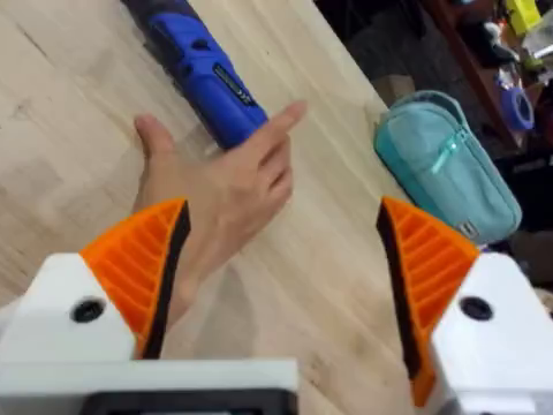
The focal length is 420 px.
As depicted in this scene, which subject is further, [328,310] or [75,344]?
[328,310]

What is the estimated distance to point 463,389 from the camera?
0.091m

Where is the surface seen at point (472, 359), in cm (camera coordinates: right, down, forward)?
(4.5, 3.5, 9.7)

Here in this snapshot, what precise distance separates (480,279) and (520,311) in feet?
0.043

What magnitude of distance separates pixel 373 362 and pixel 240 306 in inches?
8.16

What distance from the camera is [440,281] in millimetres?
125

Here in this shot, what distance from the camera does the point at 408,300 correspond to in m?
0.120

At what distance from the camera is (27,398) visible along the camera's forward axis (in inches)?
3.79

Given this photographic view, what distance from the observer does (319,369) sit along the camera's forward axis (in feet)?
1.133

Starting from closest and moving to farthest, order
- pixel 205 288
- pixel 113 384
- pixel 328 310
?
pixel 113 384 → pixel 205 288 → pixel 328 310

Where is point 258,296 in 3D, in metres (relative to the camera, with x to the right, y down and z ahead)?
(-0.011, 0.056, 0.264)

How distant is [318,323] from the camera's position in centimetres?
31.7

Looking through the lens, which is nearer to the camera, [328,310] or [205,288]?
[205,288]

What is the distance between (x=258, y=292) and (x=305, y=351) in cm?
8.8

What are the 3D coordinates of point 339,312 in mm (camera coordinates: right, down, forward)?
(49, 82, 331)

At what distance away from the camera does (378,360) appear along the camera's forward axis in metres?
0.409

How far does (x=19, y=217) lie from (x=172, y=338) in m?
0.099

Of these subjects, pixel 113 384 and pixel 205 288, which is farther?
pixel 205 288

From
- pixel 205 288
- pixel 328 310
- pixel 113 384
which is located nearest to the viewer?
pixel 113 384

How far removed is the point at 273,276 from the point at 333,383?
0.157m

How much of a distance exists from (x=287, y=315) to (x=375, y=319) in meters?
0.117

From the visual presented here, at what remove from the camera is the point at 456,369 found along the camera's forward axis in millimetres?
95

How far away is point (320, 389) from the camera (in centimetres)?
36.0
